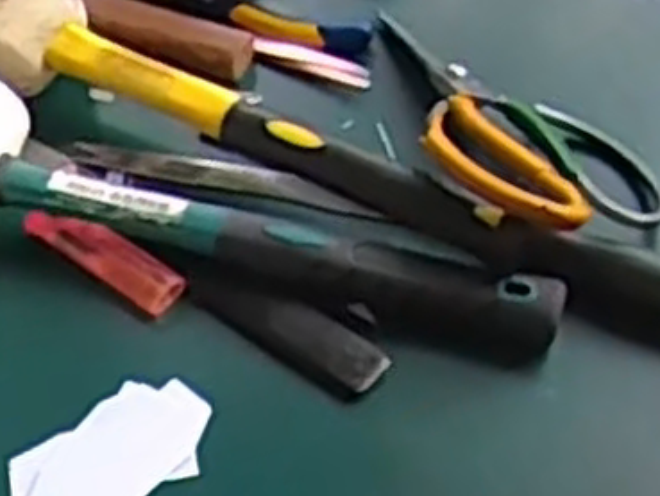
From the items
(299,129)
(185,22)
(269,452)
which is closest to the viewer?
(269,452)

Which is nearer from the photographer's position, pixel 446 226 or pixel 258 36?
pixel 446 226

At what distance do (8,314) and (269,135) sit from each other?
0.13 m

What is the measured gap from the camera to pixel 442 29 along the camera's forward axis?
2.260 feet

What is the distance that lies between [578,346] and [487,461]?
2.63 inches

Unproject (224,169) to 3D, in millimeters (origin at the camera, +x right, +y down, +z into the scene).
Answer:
(-48, -35, 579)

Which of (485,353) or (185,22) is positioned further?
(185,22)

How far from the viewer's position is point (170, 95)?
570 mm

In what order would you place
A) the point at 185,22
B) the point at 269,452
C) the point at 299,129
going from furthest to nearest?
the point at 185,22 → the point at 299,129 → the point at 269,452

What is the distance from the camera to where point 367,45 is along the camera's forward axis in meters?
0.63

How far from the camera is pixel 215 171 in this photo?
580 mm

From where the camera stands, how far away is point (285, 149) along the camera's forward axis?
0.54m

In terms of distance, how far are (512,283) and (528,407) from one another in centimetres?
4.9

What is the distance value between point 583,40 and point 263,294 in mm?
242

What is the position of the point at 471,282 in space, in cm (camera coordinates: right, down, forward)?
(5.6, 1.3, 51.0)

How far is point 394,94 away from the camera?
63.1 cm

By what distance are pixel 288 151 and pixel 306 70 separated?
8.4 centimetres

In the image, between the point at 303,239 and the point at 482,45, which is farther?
the point at 482,45

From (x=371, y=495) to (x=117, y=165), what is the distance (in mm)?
204

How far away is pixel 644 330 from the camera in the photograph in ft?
1.71

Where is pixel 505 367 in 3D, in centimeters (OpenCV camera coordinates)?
(7.0, 4.8, 51.4)

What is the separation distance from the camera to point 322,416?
493mm

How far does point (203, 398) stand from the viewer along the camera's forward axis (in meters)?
0.50
